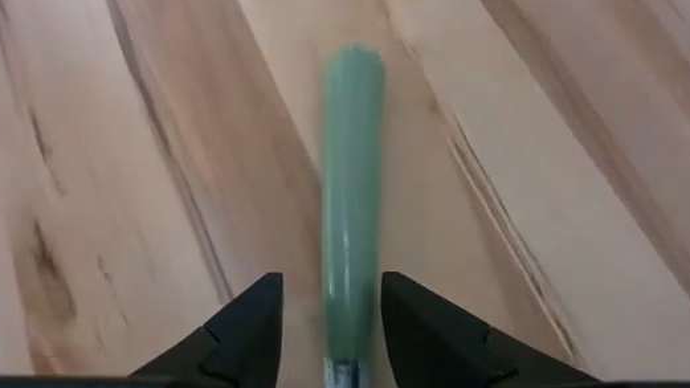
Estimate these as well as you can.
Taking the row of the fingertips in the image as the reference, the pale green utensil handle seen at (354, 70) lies above it.
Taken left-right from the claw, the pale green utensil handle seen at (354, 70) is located 4 millimetres right.
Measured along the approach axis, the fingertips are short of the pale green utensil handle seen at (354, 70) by 21 millimetres.
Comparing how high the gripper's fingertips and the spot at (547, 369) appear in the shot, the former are higher.
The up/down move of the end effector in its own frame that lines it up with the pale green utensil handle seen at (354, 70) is 53 millimetres up.
